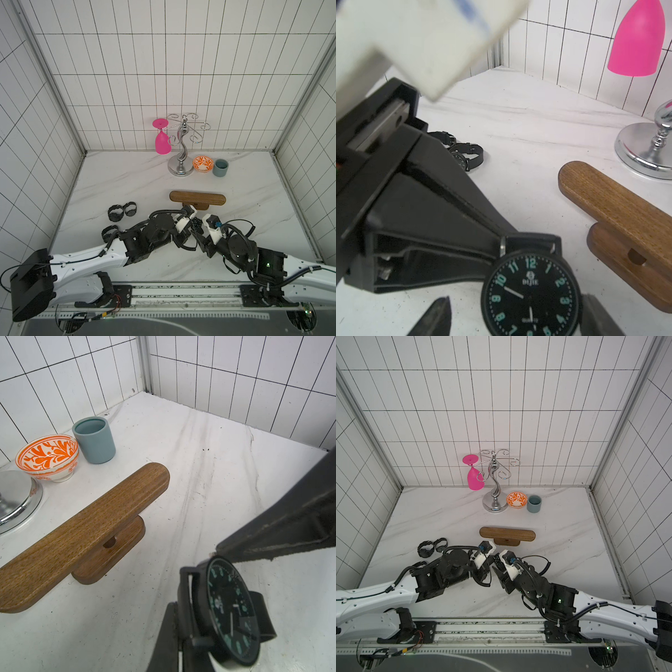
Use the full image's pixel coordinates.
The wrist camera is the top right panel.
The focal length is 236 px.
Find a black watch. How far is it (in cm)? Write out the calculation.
Pixel: (530, 298)
Edge pixels: (481, 309), (581, 309)
Size in pixels = 581 - 481 = 100 px
Physical size ≈ 3.6 cm
Depth = focal length * physical size / size in pixels = 236 * 3.6 / 100 = 8.5 cm
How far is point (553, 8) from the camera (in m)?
0.647
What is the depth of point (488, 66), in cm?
85.4
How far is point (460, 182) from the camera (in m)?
0.106
